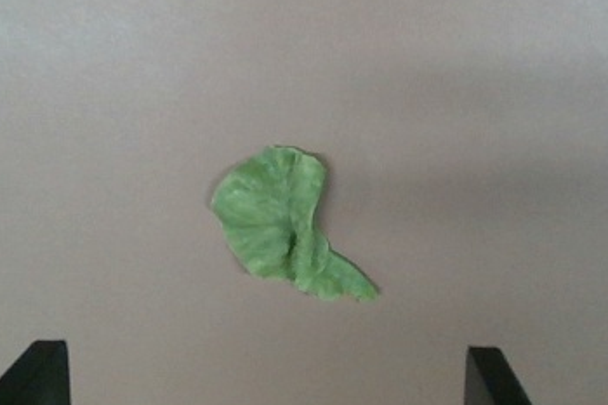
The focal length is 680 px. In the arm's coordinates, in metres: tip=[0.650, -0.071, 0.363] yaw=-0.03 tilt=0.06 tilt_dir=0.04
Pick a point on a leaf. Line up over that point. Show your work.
Leaf: at (264, 204)
Spot straight below the gripper: (271, 167)
Gap right in the picture ≈ -0.006 m
Gap up in the picture ≈ -0.028 m
Picture right, in the arm's axes = (cos(yaw), sin(yaw)) = (cos(-0.03), sin(-0.03)) = (1.000, -0.030)
Picture up, in the arm's axes = (-sin(yaw), cos(yaw)) = (0.030, 1.000)
Move = gap right × picture right + gap up × picture up = -0.006 × (1.000, -0.030) + (-0.028) × (0.030, 1.000) = (-0.007, -0.028) m
Goal = tip + move = (0.650, -0.071) + (-0.007, -0.028) = (0.643, -0.099) m
Distance to move = √((-0.007)² + (-0.028)²) = 0.029 m
Lined up before the move (within 0.02 m)? 0.029 ≥ 0.02, so no
